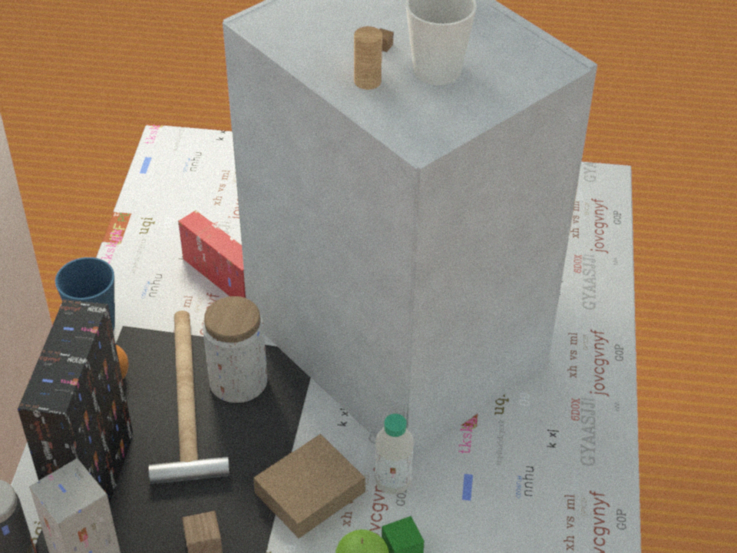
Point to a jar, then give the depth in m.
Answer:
(235, 349), 1.859 m

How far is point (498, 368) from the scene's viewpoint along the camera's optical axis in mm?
1905

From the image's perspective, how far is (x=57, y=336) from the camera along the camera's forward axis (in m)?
1.671

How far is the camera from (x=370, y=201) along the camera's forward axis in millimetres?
1593

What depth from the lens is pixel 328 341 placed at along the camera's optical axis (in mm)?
1877

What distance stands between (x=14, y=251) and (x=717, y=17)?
2.481 m

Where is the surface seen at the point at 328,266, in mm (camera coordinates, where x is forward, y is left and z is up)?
(1765, 54, 13)

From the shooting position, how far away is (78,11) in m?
4.118

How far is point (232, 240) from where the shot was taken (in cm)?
206.5

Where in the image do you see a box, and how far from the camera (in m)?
(213, 253), 2.065 m

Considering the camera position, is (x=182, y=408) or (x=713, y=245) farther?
(x=713, y=245)

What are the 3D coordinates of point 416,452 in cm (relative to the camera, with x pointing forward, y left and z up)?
(188.1, -6.8, -25.1)

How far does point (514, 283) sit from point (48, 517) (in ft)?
2.225

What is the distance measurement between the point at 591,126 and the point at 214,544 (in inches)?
90.81

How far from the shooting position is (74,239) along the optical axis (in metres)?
3.411

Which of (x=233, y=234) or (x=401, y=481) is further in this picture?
(x=233, y=234)

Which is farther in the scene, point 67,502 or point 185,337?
point 185,337

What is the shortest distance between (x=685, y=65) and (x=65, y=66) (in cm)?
185.1

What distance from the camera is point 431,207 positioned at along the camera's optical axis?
1.539 m
